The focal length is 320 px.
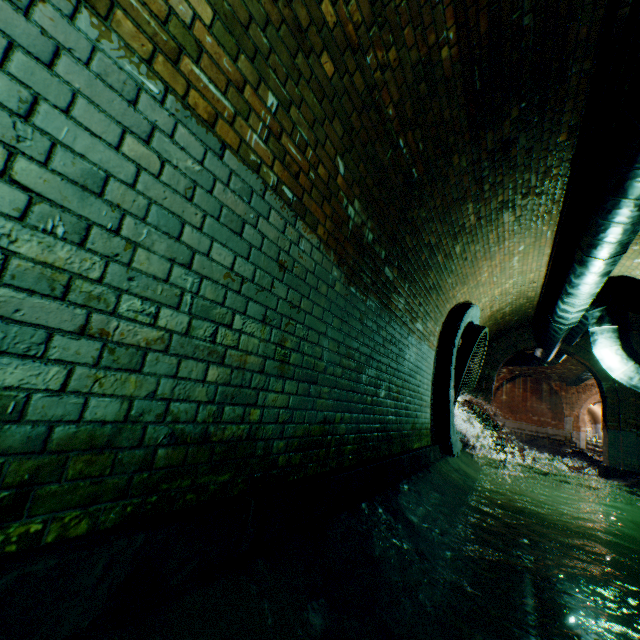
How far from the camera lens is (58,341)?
100 centimetres

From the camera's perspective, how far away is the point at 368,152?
269 centimetres

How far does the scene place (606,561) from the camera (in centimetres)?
360

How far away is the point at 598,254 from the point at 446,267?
2.07 metres

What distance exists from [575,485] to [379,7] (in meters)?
11.4

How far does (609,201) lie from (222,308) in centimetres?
455

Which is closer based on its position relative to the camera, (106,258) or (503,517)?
(106,258)

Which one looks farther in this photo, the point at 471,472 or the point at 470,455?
the point at 470,455

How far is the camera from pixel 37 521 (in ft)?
3.20

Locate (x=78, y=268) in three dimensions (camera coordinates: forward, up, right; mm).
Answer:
(1039, 167, -784)

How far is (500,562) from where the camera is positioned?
278cm

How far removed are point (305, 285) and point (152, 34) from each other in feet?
4.54

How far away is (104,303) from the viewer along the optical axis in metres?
1.11

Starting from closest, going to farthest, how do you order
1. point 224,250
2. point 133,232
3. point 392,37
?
point 133,232 < point 224,250 < point 392,37

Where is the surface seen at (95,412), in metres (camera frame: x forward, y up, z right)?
(1.10, -0.32, -0.77)

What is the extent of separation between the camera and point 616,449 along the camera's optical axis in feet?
32.1

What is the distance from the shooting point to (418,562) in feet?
7.65

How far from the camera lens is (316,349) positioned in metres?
2.33

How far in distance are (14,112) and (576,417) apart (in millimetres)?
28803

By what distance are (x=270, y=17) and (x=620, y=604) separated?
16.2 feet

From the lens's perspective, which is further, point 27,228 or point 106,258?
point 106,258

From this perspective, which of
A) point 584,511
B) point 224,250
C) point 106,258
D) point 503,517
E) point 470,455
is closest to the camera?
point 106,258

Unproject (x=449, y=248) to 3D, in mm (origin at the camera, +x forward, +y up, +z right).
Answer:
(4984, 1114, 2017)
